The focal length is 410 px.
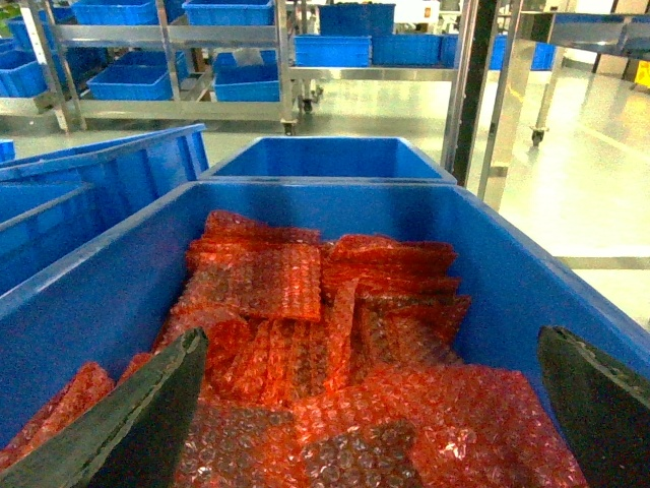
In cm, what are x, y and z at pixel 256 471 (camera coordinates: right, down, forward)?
(-4.0, 11.8, 21.7)

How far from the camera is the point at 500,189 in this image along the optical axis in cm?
81.5

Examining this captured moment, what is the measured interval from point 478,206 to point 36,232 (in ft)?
1.541

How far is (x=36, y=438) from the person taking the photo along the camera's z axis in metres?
0.217

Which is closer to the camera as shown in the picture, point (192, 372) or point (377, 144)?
point (192, 372)

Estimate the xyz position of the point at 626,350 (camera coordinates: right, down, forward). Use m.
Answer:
(0.147, 0.050, 0.201)

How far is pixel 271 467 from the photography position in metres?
0.221

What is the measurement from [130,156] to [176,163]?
183 mm

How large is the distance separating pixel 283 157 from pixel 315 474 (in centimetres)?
84.7

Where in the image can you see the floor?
(579, 173)

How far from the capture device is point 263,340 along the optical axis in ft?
1.080

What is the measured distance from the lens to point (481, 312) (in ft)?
1.273

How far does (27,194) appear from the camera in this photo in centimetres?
53.6

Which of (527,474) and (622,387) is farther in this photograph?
(527,474)

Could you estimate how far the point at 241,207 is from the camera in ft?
1.727

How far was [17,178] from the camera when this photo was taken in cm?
55.6

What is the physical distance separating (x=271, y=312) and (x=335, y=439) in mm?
152

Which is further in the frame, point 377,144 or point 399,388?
point 377,144
